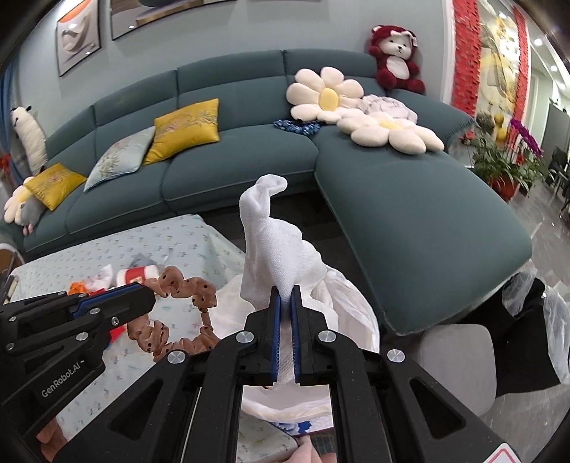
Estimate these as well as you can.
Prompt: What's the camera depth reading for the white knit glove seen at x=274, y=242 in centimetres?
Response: 12.8 centimetres

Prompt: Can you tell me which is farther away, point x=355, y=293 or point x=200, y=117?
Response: point x=200, y=117

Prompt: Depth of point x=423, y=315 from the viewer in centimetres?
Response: 40.2 centimetres

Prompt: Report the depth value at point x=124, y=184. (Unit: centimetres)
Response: 83.5 centimetres

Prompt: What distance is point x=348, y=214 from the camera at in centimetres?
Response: 64.2 centimetres

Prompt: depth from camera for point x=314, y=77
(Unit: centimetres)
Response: 109.7 centimetres

